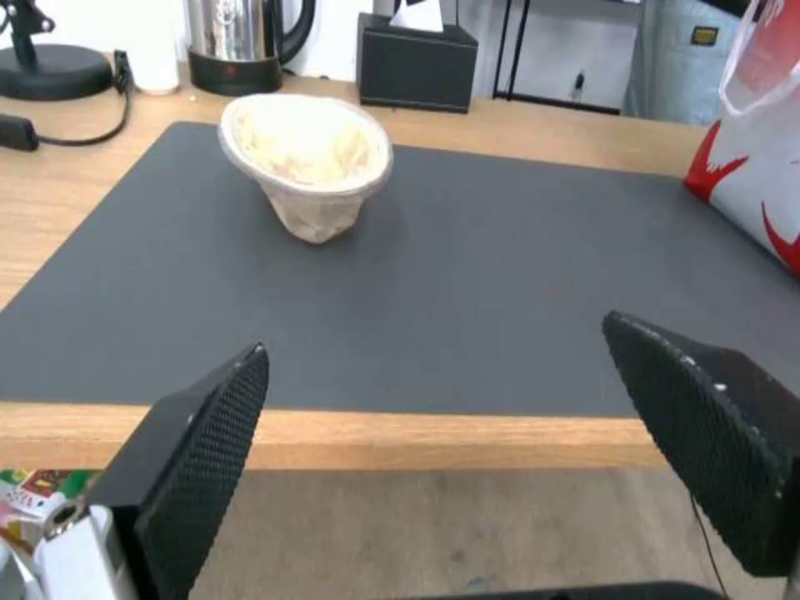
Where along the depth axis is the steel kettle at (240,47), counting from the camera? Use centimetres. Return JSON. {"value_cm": 61.8}
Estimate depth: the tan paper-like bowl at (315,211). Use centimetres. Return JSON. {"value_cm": 33.9}
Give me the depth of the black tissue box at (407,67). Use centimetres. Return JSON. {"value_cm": 68.0}
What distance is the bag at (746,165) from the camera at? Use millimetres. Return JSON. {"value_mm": 500}
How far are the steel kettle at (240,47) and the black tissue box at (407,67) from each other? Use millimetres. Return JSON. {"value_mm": 265}
